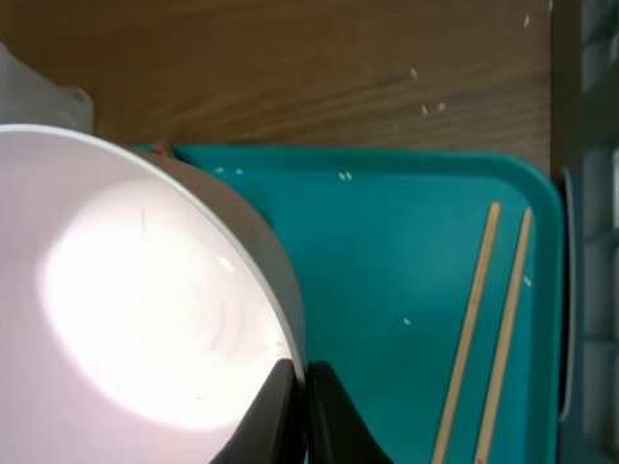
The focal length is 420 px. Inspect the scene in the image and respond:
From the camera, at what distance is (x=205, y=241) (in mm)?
125

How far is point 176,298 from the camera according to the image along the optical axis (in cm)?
13.4

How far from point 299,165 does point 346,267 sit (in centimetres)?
9.3

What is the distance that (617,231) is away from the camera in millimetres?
197

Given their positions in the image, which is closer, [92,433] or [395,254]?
[92,433]

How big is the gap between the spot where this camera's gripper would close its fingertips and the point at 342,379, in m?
0.228

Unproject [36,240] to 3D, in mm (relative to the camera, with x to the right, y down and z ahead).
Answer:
(-84, 3, 127)

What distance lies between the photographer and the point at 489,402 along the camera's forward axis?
27.7 cm

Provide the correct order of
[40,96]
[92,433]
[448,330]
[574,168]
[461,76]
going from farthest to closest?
[40,96]
[461,76]
[448,330]
[574,168]
[92,433]

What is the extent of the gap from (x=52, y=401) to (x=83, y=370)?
1.2 cm

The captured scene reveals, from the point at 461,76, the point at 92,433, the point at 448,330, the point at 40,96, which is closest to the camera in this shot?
the point at 92,433

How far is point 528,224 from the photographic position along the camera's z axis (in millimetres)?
286

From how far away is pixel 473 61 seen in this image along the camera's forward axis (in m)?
0.321

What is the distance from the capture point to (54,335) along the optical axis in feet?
0.444

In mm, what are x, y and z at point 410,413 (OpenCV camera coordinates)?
(70, 126, 292)

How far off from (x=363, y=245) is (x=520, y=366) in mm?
133

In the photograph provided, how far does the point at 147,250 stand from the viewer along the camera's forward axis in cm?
13.0

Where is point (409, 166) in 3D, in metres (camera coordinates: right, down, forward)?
(0.075, -0.049, 0.318)

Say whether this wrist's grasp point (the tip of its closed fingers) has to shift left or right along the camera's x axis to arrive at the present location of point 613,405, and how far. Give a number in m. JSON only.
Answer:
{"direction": "right", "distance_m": 0.140}

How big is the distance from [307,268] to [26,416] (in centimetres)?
22.5

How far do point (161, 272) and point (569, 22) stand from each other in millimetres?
293

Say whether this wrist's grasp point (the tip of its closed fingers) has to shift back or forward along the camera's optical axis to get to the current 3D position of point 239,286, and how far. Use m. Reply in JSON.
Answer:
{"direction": "forward", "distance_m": 0.033}

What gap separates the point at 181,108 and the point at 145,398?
1.024 ft

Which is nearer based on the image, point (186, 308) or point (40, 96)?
point (186, 308)

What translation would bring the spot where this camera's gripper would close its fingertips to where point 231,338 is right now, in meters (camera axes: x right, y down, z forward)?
(-0.023, -0.001, 0.038)

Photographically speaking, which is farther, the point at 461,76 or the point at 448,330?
the point at 461,76

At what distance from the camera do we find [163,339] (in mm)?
138
